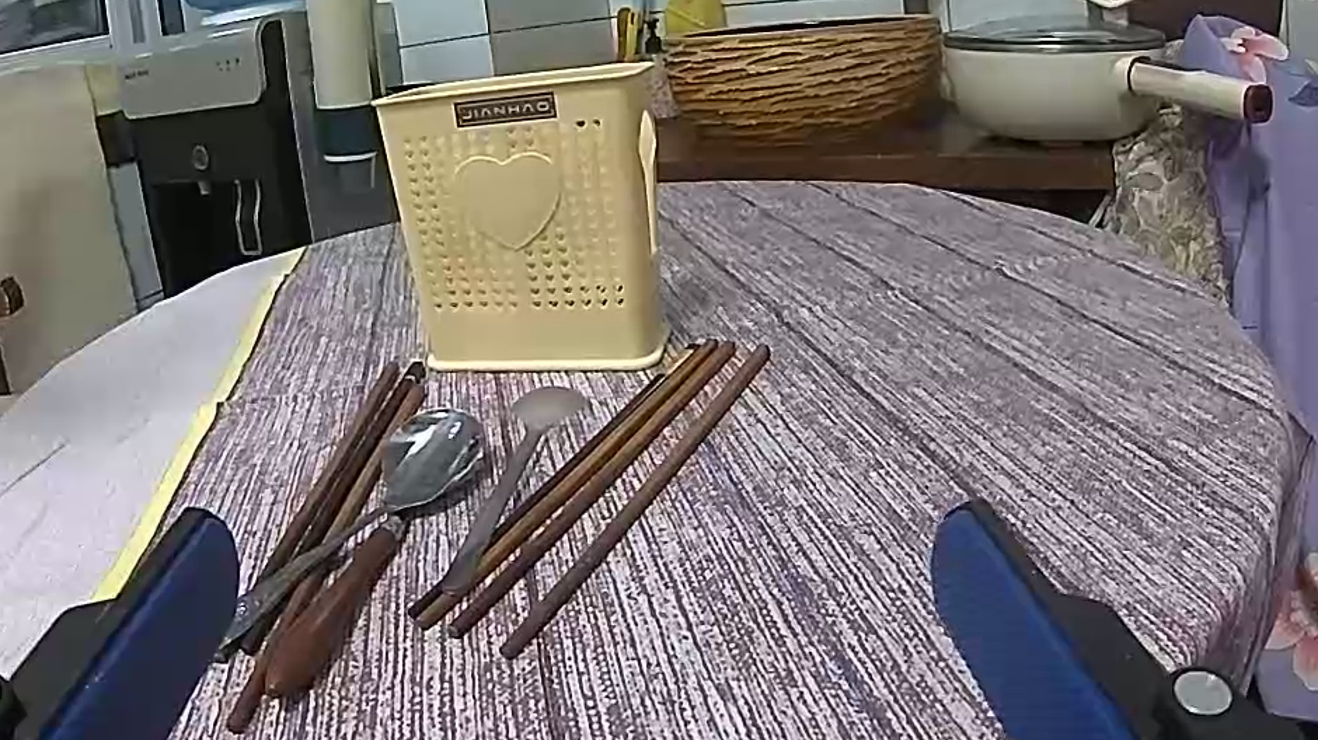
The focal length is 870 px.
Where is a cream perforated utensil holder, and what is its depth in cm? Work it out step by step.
Pixel: (526, 178)
Edges: (403, 228), (655, 214)
Size in the image = sqrt((655 - 403)**2 + (228 - 214)**2) = 252 px
Actual size ~ 13.5 cm
Distance = focal length * actual size / size in the image = 870 * 13.5 / 252 = 46.6 cm
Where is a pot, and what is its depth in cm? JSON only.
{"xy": [1049, 83], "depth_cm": 80.6}
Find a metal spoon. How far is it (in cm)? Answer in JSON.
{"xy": [433, 450], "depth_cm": 35.0}
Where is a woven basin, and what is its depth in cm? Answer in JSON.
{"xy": [870, 70], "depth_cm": 96.4}
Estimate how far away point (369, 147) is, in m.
1.062
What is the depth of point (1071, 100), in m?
0.801
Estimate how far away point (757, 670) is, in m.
0.227
